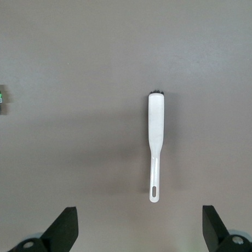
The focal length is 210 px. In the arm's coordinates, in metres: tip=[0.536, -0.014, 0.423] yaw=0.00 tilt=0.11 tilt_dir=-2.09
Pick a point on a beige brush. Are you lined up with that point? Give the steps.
Beige brush: at (156, 137)
Where the gripper would land: (156, 123)
Error right in the picture ≈ -0.002 m
Error up in the picture ≈ -0.036 m
Picture right, in the arm's axes = (cos(yaw), sin(yaw)) = (cos(0.00), sin(0.00)) = (1.000, 0.000)
Picture up, in the arm's axes = (-sin(yaw), cos(yaw)) = (0.000, 1.000)
Move = error right × picture right + error up × picture up = -0.002 × (1.000, 0.000) + (-0.036) × (0.000, 1.000) = (-0.002, -0.036) m
New position = tip + move = (0.536, -0.014) + (-0.002, -0.036) = (0.534, -0.050) m
Length of the move = √((-0.002)² + (-0.036)²) = 0.036 m
Lined up (within 0.02 m)? 0.036 ≥ 0.02, so no
